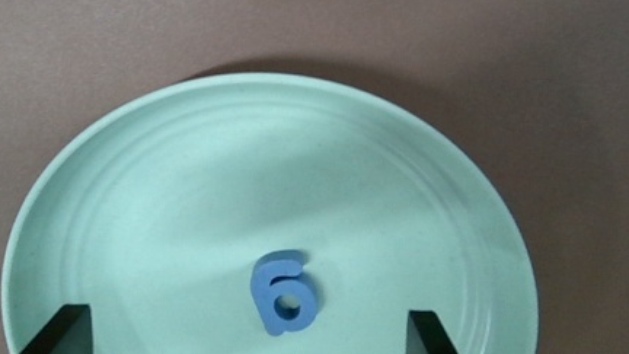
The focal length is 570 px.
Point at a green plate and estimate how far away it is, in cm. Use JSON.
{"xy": [146, 223], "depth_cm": 22.5}
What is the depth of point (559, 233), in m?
0.22
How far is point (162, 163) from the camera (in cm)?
21.6
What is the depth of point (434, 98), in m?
0.21
